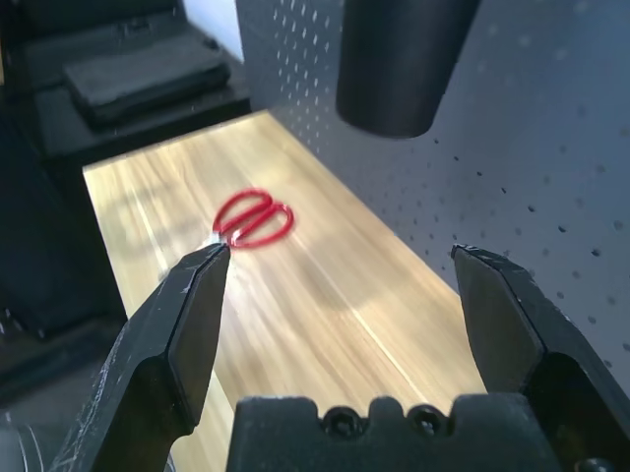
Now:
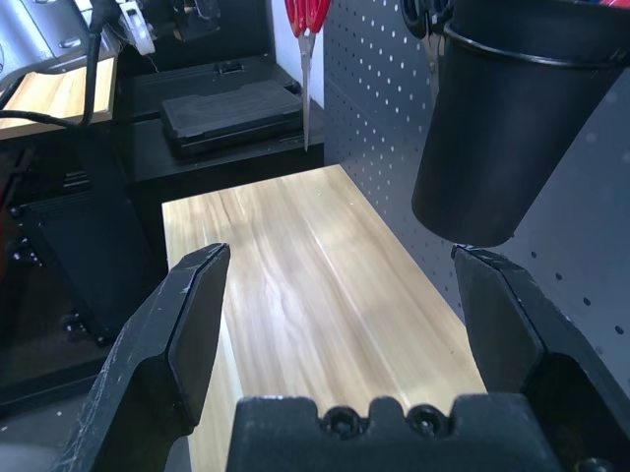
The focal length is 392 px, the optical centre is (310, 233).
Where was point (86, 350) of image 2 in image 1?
[25, 348]
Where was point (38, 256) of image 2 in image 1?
out of view
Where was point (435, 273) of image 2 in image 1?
[373, 200]
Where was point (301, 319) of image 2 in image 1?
[249, 261]
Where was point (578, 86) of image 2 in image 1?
out of view
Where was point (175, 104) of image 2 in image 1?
[80, 69]
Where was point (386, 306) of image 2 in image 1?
[330, 237]
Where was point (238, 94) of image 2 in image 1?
[150, 53]
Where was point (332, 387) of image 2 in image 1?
[288, 318]
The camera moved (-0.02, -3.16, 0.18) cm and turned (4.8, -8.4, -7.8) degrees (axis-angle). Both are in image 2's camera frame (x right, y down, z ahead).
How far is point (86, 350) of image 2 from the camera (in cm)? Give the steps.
Match in image 1: (25, 348)
Lens distortion: small
Corrected for the turn = (25, 348) rotated by (-4.8, 8.4, 7.8) degrees = (86, 338)
Disparity in y = 338 - 350 = -12 px
Pixels from centre = 338 - 233 = 105 px
Depth = (focal length · move down - pixels from centre · move ahead) / disparity = (392 · (-3.16) - 105 · 0.18) / (-12) = (-1238.72 - 18.9) / (-12) = -1257.62 / (-12) = 104.8 cm
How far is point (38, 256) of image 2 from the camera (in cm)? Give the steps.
Match in image 1: out of view, so can't triangulate
Depth by eye ≈ 83.7 cm
